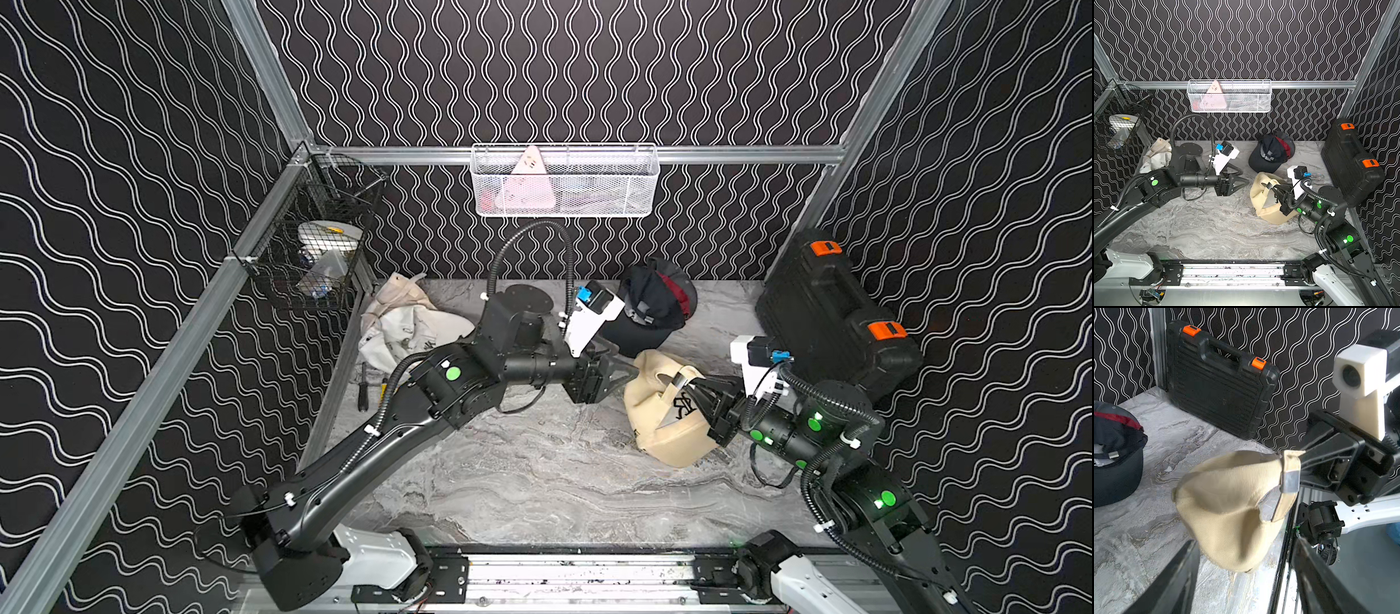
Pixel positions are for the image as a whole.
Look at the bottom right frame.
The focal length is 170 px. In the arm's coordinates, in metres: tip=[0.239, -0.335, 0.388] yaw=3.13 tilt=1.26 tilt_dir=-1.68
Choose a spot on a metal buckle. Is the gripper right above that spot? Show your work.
Metal buckle: at (1289, 481)
Where the gripper would land: (1195, 609)
Offset right in the image ≈ 0.044 m
Offset up in the image ≈ 0.062 m
Image right, in the arm's axes = (cos(yaw), sin(yaw)) = (cos(3.13), sin(3.13)) = (-1.000, 0.012)
Image up, in the arm's axes = (-sin(yaw), cos(yaw)) = (-0.012, -1.000)
Move = offset right × image right + offset up × image up = 0.044 × (-1.000, 0.012) + 0.062 × (-0.012, -1.000) = (-0.045, -0.061) m
New position = tip + move = (0.239, -0.335) + (-0.045, -0.061) = (0.194, -0.396) m
Distance to move = √((-0.045)² + (-0.061)²) = 0.076 m
Lined up (within 0.02 m)? 0.076 ≥ 0.02, so no
